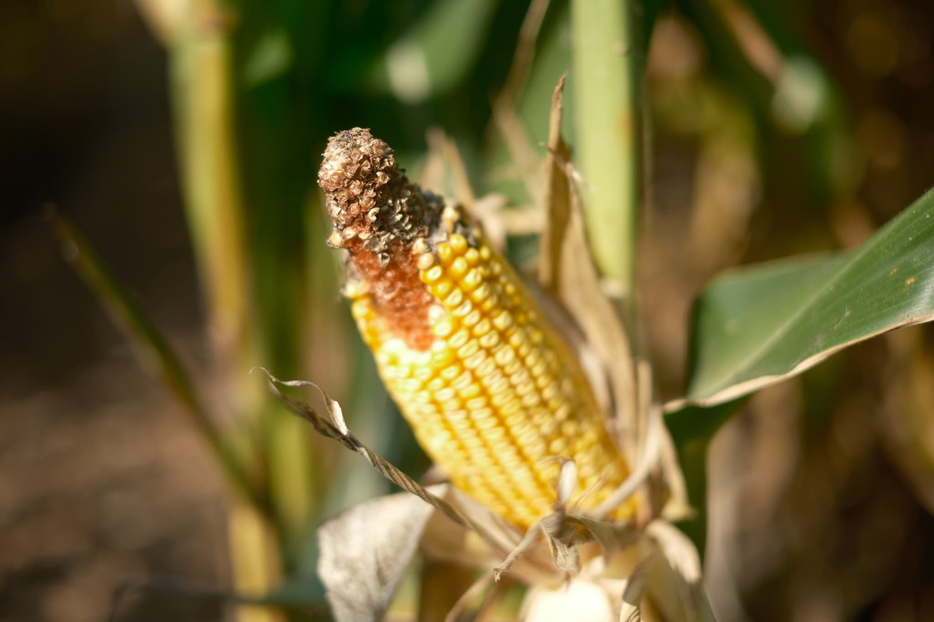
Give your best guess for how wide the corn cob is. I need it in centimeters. It's about 5.3 cm across.
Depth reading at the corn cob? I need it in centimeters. The corn cob sits about 23.7 cm away.
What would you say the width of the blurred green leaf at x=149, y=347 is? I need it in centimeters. The blurred green leaf at x=149, y=347: about 1.4 cm.
